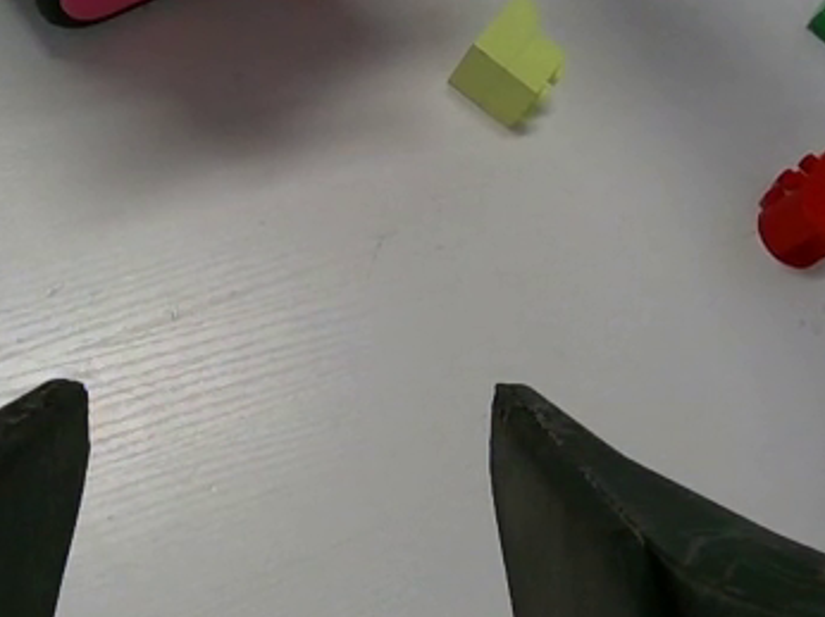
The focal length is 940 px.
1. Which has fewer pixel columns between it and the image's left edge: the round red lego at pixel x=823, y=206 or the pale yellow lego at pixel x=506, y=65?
The pale yellow lego
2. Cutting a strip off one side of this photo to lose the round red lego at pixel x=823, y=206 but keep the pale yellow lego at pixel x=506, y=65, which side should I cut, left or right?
Right
